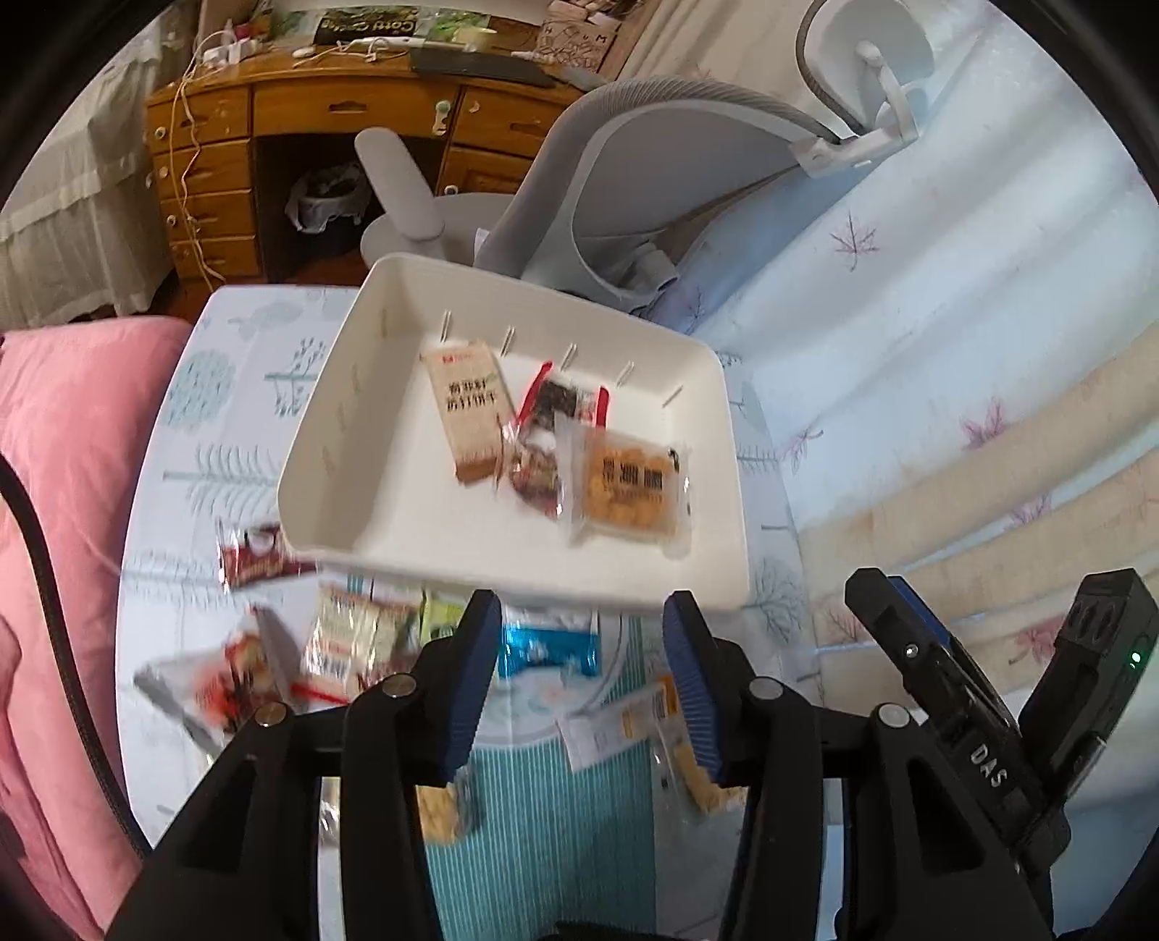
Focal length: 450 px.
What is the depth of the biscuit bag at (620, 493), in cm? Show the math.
Physical size ≈ 8.3 cm
Endpoints: (616, 534), (627, 435)
Apparent size = √((627 − 616)² + (534 − 435)²) = 100 px
Depth = focal length × physical size / apparent size = 450 × 8.3 / 100 = 37.4 cm
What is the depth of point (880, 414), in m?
0.360
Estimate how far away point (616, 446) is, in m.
0.361
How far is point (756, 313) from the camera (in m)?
0.489
